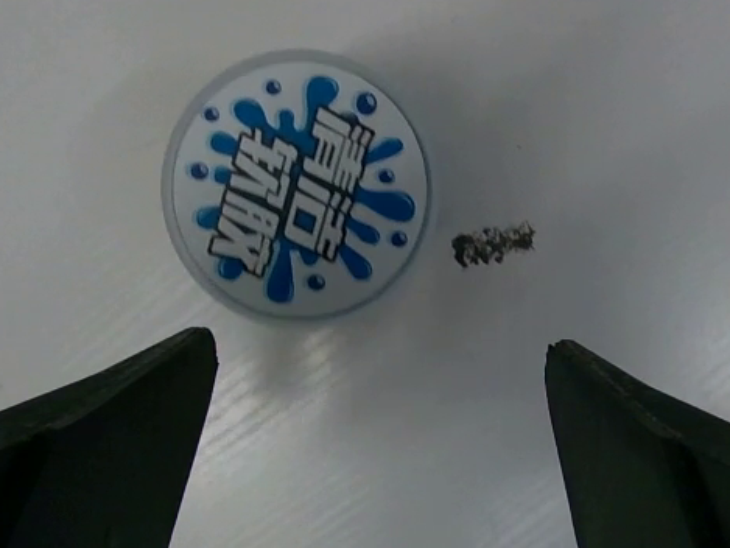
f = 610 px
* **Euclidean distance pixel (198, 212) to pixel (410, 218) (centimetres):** 4.8
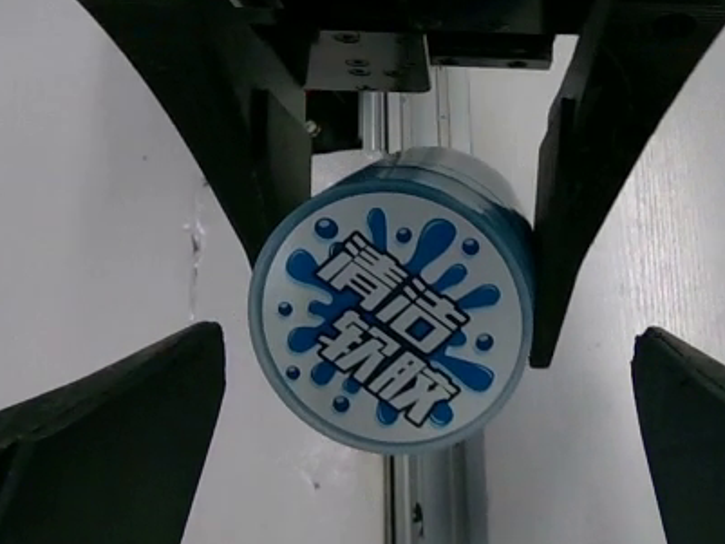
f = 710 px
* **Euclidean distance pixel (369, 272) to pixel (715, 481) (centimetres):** 8.3
